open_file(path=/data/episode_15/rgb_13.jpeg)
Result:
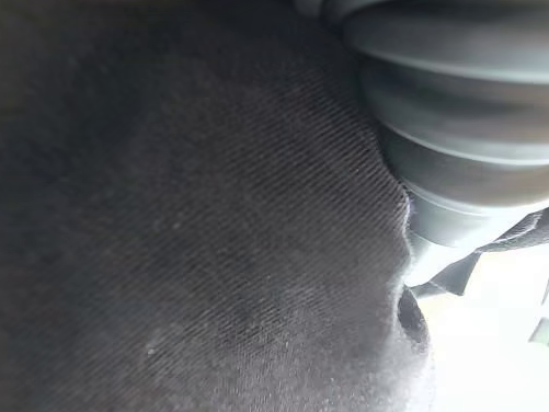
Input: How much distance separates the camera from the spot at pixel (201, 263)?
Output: The depth is 0.059 metres.
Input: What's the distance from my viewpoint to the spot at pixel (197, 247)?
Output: I'd estimate 0.059 metres.
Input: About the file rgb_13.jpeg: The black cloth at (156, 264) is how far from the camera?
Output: Its depth is about 0.058 metres.
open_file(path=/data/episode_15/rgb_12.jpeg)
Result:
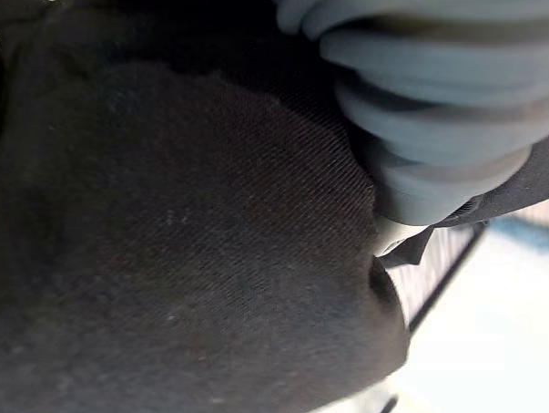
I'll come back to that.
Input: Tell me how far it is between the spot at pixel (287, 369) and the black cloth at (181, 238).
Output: 0.041 metres
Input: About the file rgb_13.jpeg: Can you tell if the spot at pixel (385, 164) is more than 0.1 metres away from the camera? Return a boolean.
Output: False
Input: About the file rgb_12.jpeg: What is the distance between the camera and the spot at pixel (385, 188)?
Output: Looks like 0.068 metres.
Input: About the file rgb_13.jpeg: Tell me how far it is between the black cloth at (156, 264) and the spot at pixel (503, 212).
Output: 0.065 metres
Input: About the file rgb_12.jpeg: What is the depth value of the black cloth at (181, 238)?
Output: Approximately 0.055 metres.
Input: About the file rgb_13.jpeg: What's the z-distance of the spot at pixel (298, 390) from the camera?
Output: It's 0.063 metres away.
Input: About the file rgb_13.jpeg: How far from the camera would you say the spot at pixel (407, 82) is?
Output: 0.056 metres from the camera.
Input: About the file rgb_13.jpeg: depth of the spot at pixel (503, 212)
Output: 0.061 metres, roughly.
